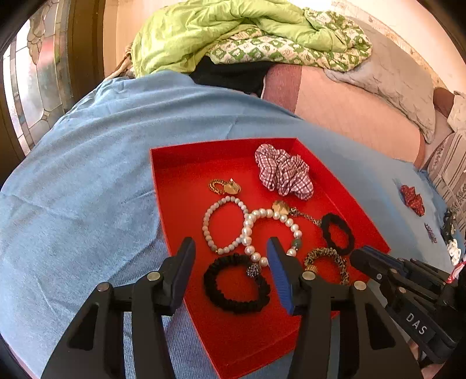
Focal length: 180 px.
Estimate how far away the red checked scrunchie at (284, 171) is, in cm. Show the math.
True span ≈ 7.8 cm
Opposite edges: (256, 162), (312, 183)
Span in pixels = √((312 - 256)² + (183 - 162)²) = 60 px
Depth = focal length · true span / span in pixels = 180 · 7.8 / 60 = 23.4 cm
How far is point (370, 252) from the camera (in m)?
0.12
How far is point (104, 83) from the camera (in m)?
0.40
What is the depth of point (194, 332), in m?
0.11
